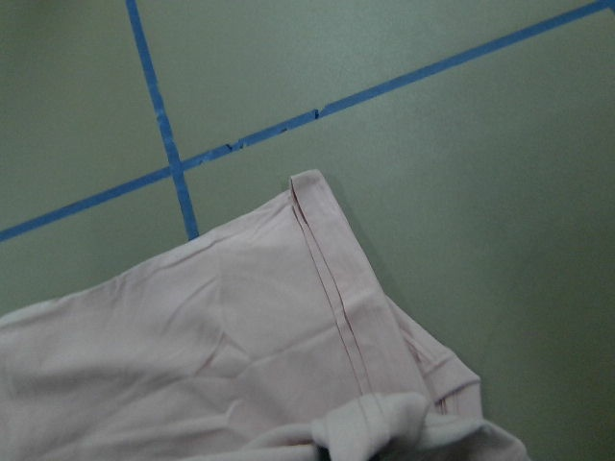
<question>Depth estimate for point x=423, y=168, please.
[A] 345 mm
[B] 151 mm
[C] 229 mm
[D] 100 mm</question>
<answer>[A]</answer>
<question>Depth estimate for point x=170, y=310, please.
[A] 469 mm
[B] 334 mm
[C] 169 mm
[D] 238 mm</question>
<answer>[B]</answer>
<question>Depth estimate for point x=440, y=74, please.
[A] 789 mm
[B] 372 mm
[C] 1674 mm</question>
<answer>[B]</answer>
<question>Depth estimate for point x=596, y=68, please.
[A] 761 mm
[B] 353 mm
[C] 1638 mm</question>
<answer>[B]</answer>
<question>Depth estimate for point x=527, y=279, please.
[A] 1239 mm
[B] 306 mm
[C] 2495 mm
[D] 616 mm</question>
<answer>[B]</answer>
